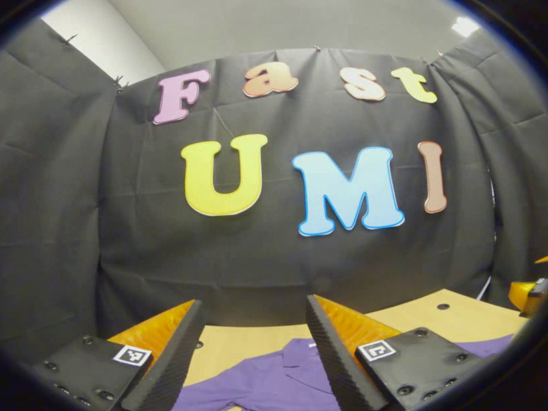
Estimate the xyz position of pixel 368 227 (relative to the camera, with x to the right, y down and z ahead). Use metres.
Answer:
(0.339, 0.087, 0.710)

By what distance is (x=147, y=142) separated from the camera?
2.824 feet

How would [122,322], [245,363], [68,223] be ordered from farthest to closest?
[122,322] → [68,223] → [245,363]

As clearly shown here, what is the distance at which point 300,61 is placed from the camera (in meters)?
0.88

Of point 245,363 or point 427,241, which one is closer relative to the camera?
point 245,363

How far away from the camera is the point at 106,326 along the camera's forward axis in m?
0.65

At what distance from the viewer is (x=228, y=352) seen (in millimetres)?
470

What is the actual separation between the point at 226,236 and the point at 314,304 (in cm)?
64.8

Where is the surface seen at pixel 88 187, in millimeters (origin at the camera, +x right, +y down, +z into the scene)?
(-927, -101, 771)

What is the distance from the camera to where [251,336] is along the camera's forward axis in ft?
1.89

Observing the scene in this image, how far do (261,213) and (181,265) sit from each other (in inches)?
15.07

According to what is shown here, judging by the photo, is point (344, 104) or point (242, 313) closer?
point (242, 313)

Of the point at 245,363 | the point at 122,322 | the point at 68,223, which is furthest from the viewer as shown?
the point at 122,322

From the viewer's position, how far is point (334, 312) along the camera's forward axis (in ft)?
0.40

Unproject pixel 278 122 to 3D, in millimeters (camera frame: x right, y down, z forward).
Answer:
(25, -396, 832)

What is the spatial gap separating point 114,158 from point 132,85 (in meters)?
0.64

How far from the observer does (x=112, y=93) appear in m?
0.93

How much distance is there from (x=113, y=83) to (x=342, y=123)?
4.957 feet

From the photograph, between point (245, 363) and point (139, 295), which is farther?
point (139, 295)

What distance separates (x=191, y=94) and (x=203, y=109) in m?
0.17

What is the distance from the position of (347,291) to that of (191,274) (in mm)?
587

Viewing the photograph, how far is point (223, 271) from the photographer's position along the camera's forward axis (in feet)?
2.38

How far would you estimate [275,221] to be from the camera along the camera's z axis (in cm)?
74.7
